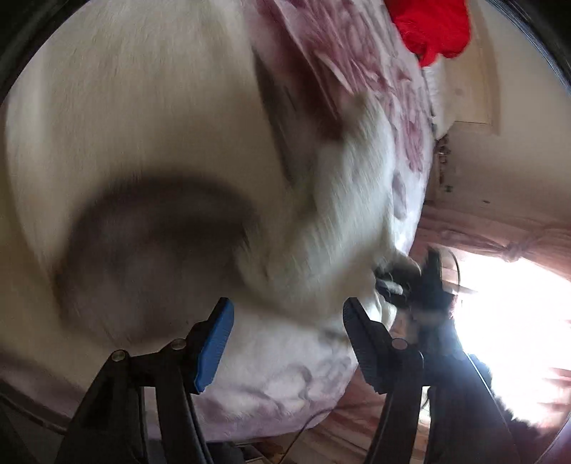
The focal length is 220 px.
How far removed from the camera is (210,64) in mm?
103

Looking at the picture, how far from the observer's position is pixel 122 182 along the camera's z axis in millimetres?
93

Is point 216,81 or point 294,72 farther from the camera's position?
point 294,72

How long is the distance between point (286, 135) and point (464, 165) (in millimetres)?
2077

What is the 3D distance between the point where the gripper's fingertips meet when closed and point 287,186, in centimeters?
10.2

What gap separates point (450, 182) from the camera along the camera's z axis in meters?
1.60

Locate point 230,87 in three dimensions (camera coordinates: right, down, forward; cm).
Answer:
(-3.9, -10.8, 12.0)

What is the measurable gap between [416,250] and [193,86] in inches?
74.10

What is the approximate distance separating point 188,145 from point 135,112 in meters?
0.04

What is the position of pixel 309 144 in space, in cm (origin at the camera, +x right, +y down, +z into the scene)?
(2.3, -9.4, 19.4)

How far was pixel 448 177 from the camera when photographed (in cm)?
156.9

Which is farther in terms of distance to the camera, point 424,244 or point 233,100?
point 424,244

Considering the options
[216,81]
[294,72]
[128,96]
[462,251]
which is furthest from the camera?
[462,251]

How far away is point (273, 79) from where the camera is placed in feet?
0.48

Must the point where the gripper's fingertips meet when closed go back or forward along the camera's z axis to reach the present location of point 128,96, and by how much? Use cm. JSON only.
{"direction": "back", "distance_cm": 5.6}

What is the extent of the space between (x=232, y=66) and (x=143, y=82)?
0.219 ft

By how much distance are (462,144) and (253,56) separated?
1994mm

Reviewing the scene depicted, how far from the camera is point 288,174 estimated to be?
186mm

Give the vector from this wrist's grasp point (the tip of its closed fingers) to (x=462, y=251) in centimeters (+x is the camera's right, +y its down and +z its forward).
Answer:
(138.6, 2.6, 117.6)

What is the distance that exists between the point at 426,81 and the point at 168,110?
1121 mm

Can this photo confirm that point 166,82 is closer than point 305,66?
Yes

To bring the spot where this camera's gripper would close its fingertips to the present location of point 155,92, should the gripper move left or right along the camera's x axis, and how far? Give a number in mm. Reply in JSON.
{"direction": "left", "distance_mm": 74}

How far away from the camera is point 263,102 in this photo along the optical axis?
0.482ft

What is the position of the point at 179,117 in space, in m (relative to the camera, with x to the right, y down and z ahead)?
(-0.063, -0.074, 0.103)

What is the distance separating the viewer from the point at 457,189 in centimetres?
159.3

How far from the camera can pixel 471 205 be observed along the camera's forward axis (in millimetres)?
1555

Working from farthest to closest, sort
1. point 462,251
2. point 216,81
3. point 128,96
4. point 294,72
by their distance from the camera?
point 462,251, point 294,72, point 216,81, point 128,96
